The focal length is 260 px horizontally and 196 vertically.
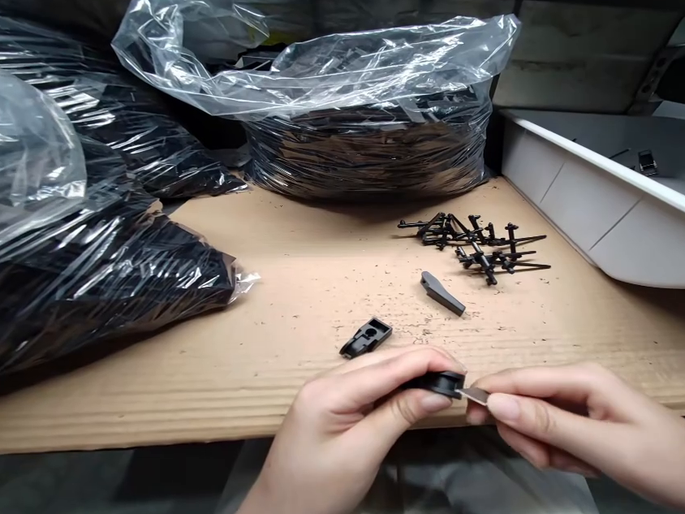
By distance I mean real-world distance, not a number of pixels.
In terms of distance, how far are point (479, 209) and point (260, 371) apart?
0.334 metres

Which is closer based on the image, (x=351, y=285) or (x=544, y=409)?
(x=544, y=409)

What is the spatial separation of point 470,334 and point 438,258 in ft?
0.350

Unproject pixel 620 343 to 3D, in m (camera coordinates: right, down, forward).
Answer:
(0.214, 0.090, 0.156)

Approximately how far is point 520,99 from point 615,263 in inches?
15.97

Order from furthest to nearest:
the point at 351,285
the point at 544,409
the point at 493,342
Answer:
1. the point at 351,285
2. the point at 493,342
3. the point at 544,409

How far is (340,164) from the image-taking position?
0.258 meters

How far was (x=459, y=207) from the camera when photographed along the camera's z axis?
334 millimetres

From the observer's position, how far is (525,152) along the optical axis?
1.067 ft

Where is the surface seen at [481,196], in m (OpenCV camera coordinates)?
(0.211, -0.124, 0.356)

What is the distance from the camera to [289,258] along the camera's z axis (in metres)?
0.283

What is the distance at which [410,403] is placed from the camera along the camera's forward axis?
0.116 meters

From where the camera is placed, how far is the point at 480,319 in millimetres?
193

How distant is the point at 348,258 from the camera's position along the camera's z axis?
0.272 metres

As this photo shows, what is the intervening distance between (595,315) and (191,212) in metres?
0.468

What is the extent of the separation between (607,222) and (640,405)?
0.697ft

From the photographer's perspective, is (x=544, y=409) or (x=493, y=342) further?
(x=493, y=342)

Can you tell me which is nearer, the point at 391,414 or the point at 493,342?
the point at 391,414

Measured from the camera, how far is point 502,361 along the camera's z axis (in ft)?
0.539

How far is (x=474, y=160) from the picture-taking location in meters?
0.291

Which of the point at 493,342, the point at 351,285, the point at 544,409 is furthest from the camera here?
the point at 351,285

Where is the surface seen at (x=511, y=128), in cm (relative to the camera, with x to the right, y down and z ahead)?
(26.4, -27.2, 35.7)

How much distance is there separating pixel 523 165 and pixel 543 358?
35.4 centimetres
